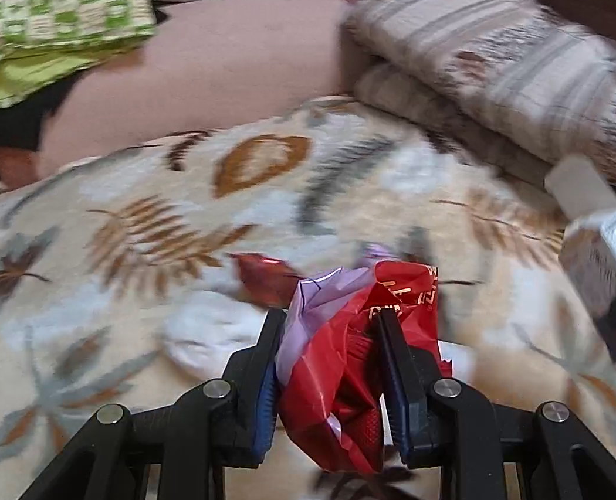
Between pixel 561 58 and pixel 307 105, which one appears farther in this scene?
pixel 307 105

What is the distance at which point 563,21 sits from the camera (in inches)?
16.38

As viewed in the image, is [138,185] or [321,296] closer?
[321,296]

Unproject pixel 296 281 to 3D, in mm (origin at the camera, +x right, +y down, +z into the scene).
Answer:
(-8, 21, 248)

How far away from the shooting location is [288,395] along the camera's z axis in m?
0.09

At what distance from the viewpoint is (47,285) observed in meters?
0.26

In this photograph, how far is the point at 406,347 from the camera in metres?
0.09

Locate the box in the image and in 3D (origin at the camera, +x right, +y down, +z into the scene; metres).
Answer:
[611, 259], at (0.130, 0.007, 0.115)

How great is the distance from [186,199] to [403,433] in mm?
341

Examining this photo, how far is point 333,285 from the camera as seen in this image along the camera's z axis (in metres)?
0.10

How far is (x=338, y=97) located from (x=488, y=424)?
626 millimetres

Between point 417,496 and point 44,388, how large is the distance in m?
0.25

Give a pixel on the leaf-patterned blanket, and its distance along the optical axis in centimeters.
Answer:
(100, 276), 27.3 centimeters

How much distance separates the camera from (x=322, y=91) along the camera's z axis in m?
0.60

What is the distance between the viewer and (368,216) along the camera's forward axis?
1.143 feet

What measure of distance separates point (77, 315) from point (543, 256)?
420 millimetres

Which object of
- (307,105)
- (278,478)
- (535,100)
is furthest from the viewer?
(307,105)

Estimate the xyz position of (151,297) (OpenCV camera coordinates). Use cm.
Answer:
(-12.2, 3.8, 26.3)

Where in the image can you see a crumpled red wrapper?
(352, 364)

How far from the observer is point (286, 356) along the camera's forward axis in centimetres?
8.9
